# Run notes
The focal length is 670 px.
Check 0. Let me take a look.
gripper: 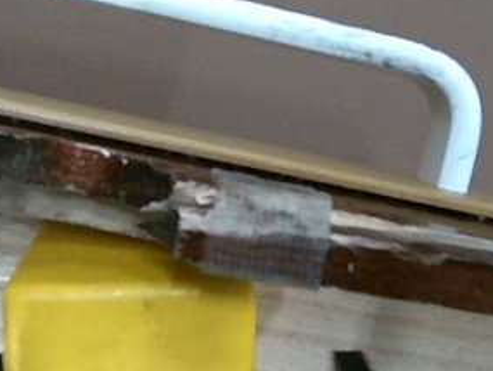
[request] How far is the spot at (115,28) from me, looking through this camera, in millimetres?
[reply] approximately 276 millimetres
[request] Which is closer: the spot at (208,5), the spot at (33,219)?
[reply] the spot at (208,5)
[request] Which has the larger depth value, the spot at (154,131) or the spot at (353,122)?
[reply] the spot at (353,122)
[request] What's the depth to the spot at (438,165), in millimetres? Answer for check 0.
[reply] approximately 153 millimetres
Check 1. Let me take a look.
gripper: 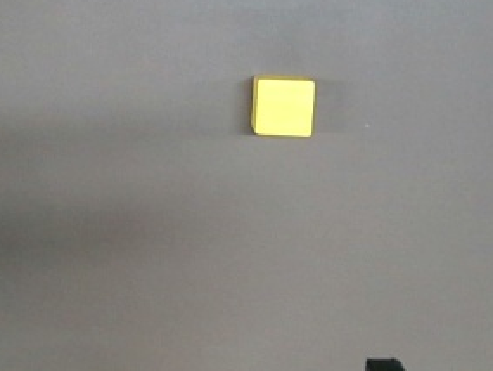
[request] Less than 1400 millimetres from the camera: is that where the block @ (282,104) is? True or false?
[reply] true
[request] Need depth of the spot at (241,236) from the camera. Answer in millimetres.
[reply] approximately 670 millimetres
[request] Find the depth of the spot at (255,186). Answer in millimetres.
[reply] approximately 658 millimetres
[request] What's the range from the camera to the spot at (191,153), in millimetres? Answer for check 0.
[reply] approximately 131 millimetres
